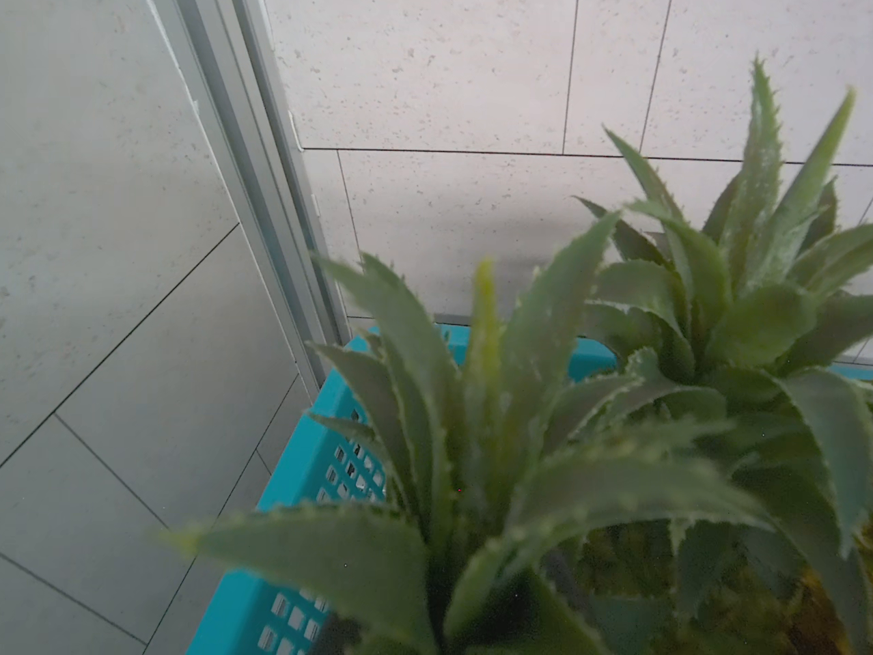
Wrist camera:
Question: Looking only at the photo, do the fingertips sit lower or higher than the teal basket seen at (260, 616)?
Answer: Higher.

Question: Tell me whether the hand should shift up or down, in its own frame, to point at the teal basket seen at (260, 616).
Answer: Down.

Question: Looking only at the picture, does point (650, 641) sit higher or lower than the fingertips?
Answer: Lower.

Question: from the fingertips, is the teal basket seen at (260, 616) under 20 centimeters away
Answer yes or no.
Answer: Yes.

